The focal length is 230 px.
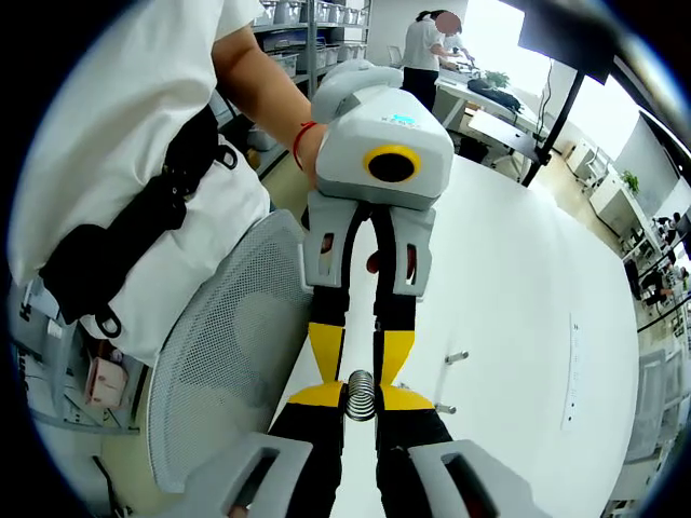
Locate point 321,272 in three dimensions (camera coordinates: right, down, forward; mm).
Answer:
(-21, -3, 135)

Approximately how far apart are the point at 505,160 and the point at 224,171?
2839 millimetres

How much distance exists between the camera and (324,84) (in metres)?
0.088

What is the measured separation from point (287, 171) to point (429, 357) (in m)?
1.767

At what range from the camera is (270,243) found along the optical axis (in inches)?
11.63

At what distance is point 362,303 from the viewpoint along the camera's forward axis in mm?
379

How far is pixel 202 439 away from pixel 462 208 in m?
0.680

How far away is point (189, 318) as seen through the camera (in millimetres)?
220

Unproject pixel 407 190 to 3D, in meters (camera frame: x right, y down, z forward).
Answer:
(0.029, -0.049, 0.121)

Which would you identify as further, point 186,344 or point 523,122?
point 523,122

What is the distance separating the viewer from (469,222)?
0.481m

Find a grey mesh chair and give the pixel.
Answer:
(227, 367)

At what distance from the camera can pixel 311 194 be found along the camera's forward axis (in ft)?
0.461

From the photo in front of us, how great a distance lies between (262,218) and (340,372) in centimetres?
25.0

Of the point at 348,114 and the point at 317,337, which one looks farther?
the point at 317,337

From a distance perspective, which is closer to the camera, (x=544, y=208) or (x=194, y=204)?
(x=194, y=204)

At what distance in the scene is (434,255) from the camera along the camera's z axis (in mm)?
432

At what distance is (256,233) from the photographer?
0.275m
